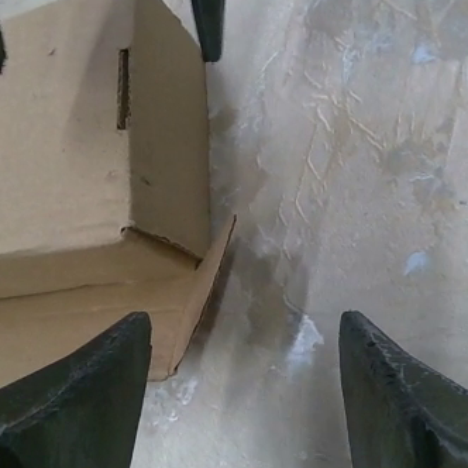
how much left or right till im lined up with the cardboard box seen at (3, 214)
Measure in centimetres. Close to 7.7 cm left.
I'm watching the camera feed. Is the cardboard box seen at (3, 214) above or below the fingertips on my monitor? In the image, the cardboard box seen at (3, 214) is above the fingertips.
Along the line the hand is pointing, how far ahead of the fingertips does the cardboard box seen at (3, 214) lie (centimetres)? Around 4.0 cm forward.
